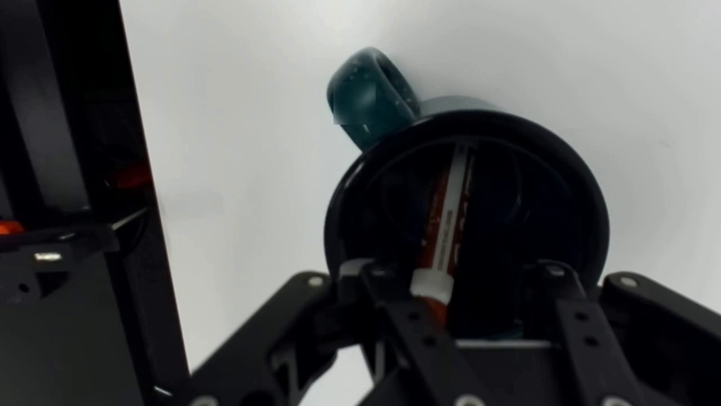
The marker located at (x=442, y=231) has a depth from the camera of 165 millimetres.
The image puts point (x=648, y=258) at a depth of 242 millimetres.
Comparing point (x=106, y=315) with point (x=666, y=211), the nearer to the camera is point (x=666, y=211).
